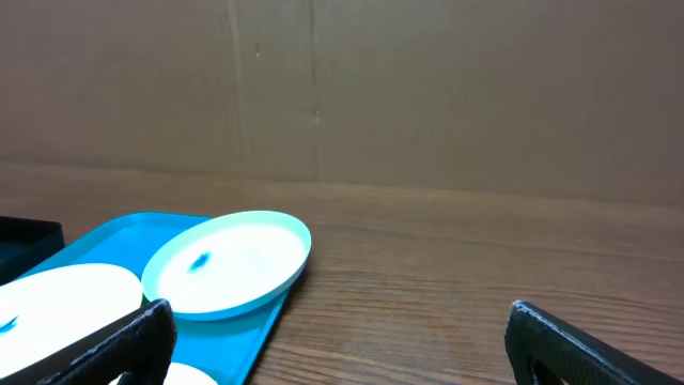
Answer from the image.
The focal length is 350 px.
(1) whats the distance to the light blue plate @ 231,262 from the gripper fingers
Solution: about 35 cm
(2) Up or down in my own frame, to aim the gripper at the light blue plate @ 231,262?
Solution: down
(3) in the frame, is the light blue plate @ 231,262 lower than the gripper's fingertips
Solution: no
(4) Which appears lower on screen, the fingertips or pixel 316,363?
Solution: pixel 316,363
